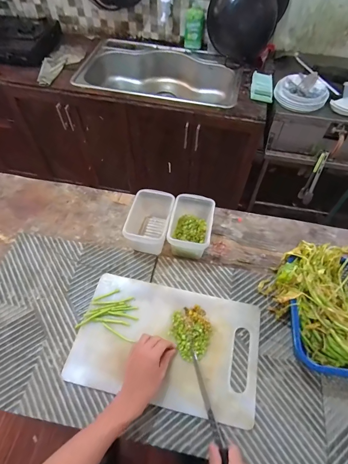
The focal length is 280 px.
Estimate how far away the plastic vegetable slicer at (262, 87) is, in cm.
137.3
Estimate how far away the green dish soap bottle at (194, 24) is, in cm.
150.8
